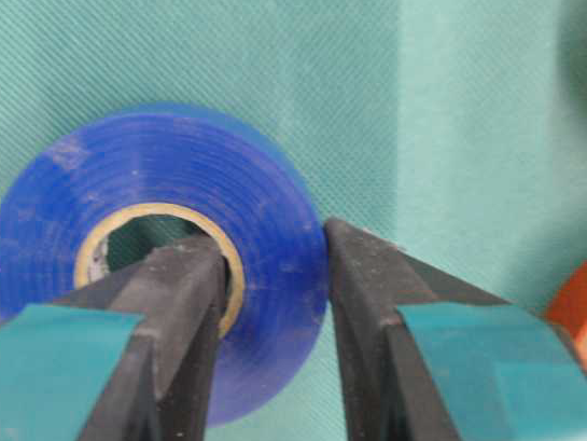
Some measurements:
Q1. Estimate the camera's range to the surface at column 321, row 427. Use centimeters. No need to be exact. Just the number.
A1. 19

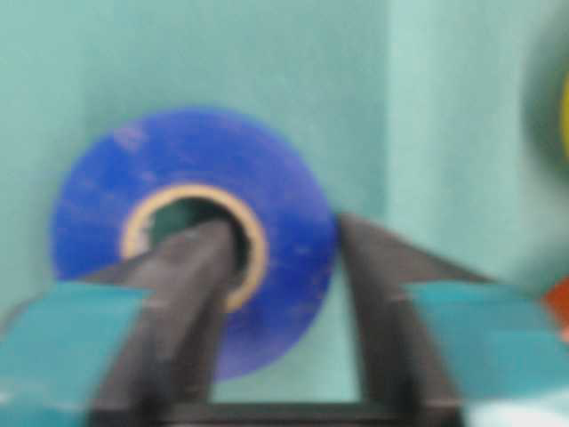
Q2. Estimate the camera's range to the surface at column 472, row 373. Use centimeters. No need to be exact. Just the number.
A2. 7

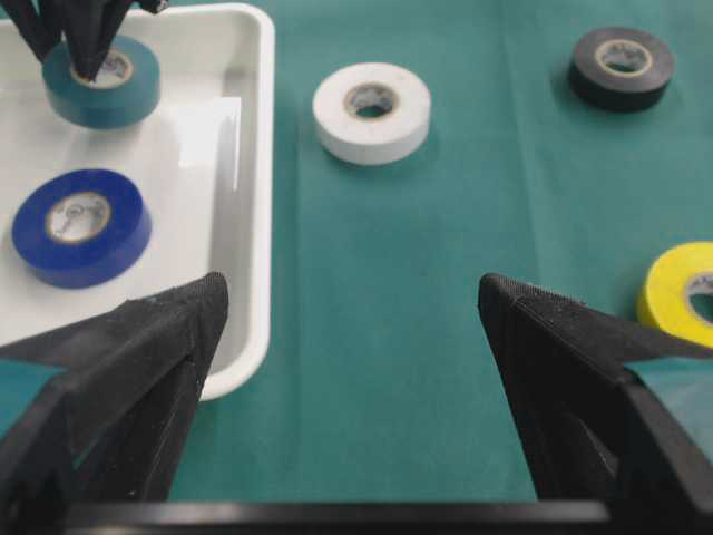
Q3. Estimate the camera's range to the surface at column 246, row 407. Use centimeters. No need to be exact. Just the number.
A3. 36

